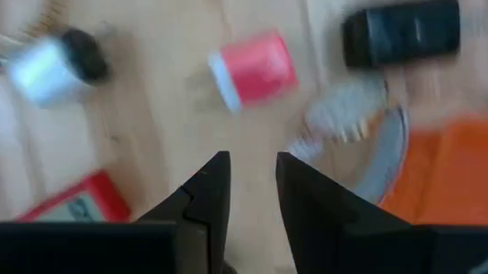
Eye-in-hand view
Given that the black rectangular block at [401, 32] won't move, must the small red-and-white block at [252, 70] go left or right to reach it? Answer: right
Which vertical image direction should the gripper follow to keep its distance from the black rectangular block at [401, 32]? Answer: down
